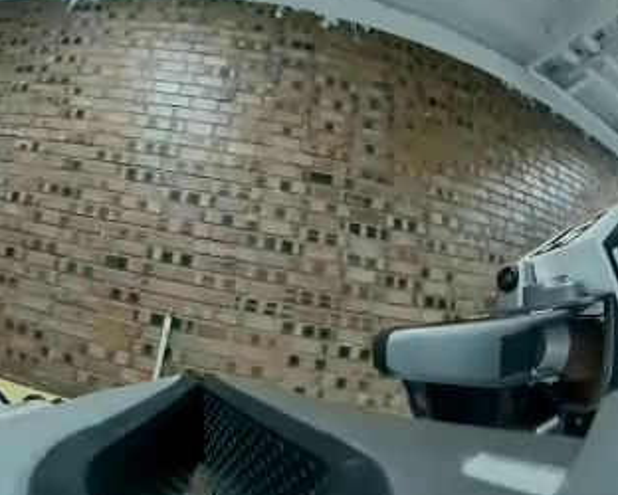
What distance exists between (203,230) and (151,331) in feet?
1.433

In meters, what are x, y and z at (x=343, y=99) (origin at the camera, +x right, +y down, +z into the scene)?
(0.188, -0.665, 1.344)

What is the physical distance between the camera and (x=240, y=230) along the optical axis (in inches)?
44.35

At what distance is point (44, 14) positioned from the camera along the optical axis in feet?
2.980

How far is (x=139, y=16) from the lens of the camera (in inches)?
42.63

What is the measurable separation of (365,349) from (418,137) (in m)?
0.984

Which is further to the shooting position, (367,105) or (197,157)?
(367,105)

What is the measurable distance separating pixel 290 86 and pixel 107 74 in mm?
844

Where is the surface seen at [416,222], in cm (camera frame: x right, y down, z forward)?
(47.6, -10.4, 138.1)

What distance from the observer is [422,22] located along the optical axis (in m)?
1.633

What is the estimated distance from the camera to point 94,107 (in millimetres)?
974

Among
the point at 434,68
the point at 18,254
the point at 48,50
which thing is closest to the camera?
the point at 18,254

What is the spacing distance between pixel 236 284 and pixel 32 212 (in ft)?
2.980

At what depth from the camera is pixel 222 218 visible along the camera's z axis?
110.8 centimetres

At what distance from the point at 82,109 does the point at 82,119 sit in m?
0.053

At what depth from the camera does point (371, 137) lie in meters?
1.361

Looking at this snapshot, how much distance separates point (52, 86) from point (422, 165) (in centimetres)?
178.1

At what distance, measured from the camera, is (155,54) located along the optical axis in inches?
42.81

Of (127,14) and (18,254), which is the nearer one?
(18,254)

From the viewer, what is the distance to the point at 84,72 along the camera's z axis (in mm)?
968

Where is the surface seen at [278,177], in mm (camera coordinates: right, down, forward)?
(-114, -282, 1197)

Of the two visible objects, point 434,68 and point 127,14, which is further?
point 434,68

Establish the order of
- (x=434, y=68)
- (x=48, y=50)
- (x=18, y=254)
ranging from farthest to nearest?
(x=434, y=68)
(x=48, y=50)
(x=18, y=254)
